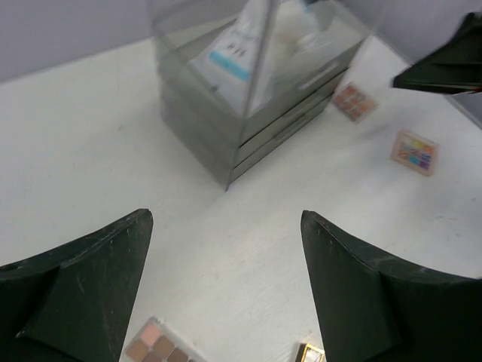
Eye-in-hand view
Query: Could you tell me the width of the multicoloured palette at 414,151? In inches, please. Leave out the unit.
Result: 3.0
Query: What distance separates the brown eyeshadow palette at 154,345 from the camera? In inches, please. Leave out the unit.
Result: 13.2
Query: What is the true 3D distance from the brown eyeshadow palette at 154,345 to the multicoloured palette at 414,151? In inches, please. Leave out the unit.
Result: 20.1
